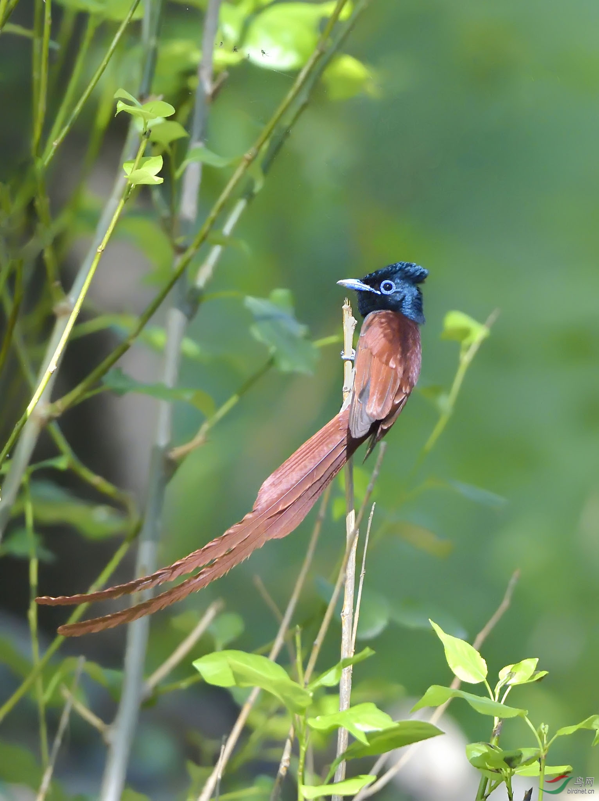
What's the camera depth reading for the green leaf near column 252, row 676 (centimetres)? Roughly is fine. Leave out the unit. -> 61
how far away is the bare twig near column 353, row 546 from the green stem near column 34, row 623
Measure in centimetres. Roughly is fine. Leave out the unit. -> 33
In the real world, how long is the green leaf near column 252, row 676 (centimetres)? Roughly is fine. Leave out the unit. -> 7
